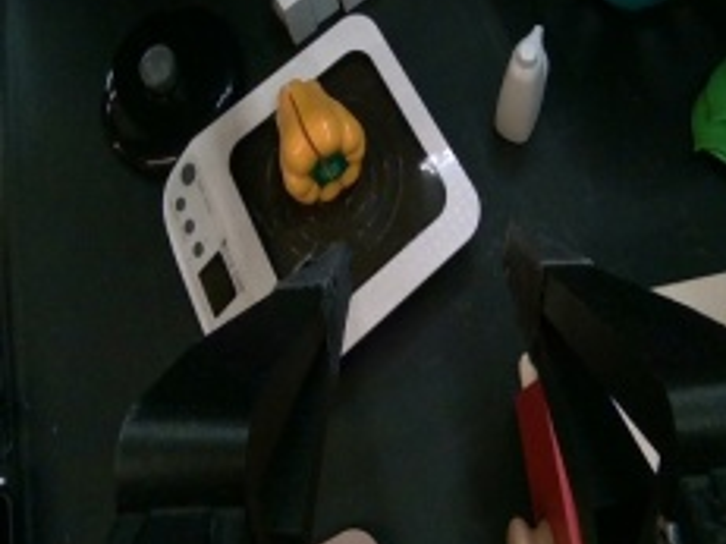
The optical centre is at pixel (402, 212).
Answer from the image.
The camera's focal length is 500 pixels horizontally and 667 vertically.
**position of the small white bottle wrt camera, x right, y up, z forward, units centimetres?**
7.8, 6.1, 31.1

**How is the yellow toy pepper positioned relative to the camera? Give its x, y, z in centimetres, where the axes are x right, y up, z forward.**
-5.2, 3.1, 28.7

